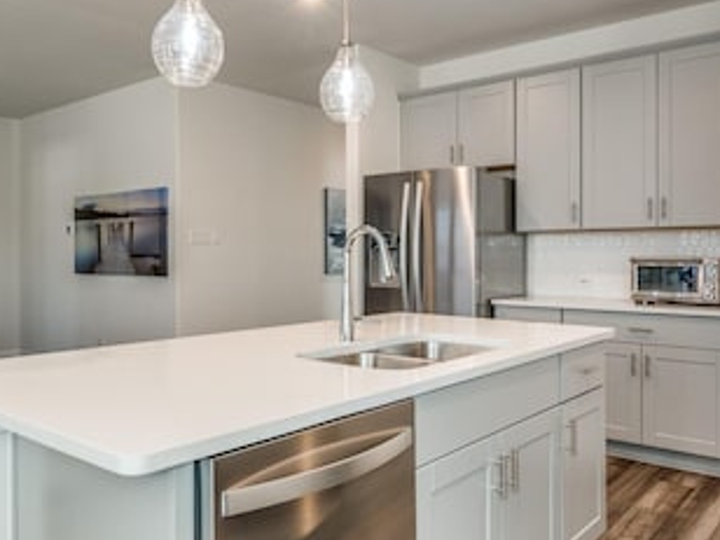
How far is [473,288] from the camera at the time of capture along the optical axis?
402 centimetres

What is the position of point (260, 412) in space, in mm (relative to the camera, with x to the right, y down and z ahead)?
(-192, 270, 1243)

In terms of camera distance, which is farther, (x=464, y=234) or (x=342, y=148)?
(x=342, y=148)

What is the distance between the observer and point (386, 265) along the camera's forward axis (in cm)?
215

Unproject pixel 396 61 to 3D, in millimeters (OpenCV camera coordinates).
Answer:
(251, -1512, 4731)

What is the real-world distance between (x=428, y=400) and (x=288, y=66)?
3823mm

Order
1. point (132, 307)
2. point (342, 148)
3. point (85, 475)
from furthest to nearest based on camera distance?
point (342, 148), point (132, 307), point (85, 475)

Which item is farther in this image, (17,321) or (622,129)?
(17,321)

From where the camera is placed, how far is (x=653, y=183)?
3865 millimetres

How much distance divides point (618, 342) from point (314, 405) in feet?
9.66

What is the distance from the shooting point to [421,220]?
420cm

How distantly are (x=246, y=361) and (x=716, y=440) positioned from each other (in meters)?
2.75

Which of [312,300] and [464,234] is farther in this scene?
[312,300]

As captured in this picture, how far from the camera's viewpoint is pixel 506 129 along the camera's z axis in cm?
438

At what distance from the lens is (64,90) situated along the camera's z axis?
5.54m

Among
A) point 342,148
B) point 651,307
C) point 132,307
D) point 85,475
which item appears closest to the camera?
point 85,475

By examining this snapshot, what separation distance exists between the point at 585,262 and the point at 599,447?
2.11m

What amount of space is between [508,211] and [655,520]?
2049mm

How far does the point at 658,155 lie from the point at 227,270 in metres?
3.26

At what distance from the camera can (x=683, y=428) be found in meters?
3.57

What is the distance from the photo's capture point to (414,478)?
156 cm

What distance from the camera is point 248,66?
4853mm

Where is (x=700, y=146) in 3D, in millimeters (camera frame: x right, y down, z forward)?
(1853, -684, 3690)
